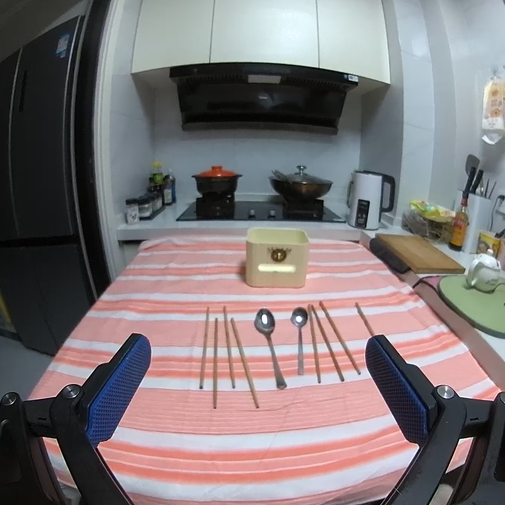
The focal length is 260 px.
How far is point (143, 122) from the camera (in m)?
1.13
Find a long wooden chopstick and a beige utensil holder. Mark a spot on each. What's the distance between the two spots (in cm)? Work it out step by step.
Long wooden chopstick: pixel (326, 313), depth ≈ 56.7 cm
Beige utensil holder: pixel (278, 253), depth ≈ 64.1 cm
Gap across the image ≈ 17.6 cm
Depth gap = 64.1 - 56.7 = 7.4 cm
Straight-line distance = √(gap across the image² + depth gap²) = √(17.6² + 7.4²) = 19.1 cm
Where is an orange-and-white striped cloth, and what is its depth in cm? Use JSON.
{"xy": [322, 446], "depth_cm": 27.0}
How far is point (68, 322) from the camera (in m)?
1.07
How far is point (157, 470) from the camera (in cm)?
22.7
